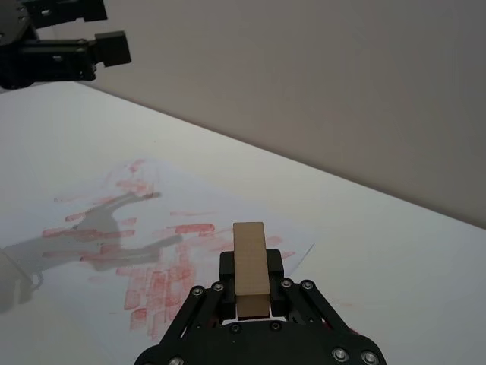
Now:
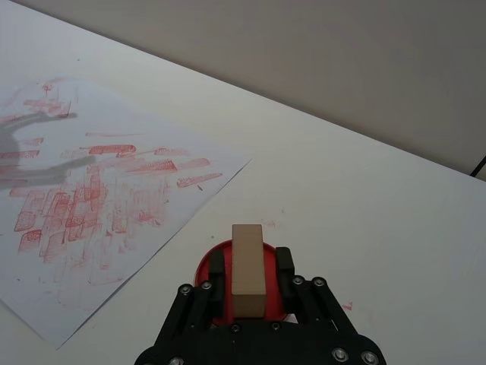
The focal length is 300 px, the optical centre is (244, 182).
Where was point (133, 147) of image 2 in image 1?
[212, 225]
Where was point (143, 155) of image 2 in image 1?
[221, 234]
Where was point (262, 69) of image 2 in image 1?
[318, 146]
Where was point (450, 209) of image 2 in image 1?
out of view
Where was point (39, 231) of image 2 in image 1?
[144, 310]
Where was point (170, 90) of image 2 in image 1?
[236, 168]
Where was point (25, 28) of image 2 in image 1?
[110, 114]
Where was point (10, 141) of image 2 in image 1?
[110, 221]
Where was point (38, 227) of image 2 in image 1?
[143, 306]
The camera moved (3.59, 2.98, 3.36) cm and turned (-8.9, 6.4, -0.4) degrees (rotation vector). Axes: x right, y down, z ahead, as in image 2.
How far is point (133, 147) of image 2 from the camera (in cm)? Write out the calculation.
Same point in image 1: (212, 225)
Lens distortion: small
Without the rotation = (212, 225) rotated by (8.9, -6.4, 0.4) degrees = (178, 178)
Parallax in x = 178 - 133 = 45 px
Pixels from centre = 178 - 244 = -66 px
Depth = (focal length * move right - pixels from centre * move ahead) / parallax = (300 * 3.59 - (-66) * 3.36) / 45 = (1077 - (-221.76)) / 45 = 1298.76 / 45 = 28.9 cm
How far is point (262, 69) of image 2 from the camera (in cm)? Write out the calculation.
Same point in image 1: (318, 146)
Lens distortion: small
Without the rotation = (318, 146) rotated by (8.9, -6.4, 0.4) degrees = (285, 99)
Parallax in y = 99 - 69 = 30 px
Pixels from centre = 99 - 182 = -83 px
Depth = (focal length * move down - pixels from centre * move ahead) / parallax = (300 * 2.98 - (-83) * 3.36) / 30 = (894 - (-278.88)) / 30 = 1172.88 / 30 = 39.1 cm
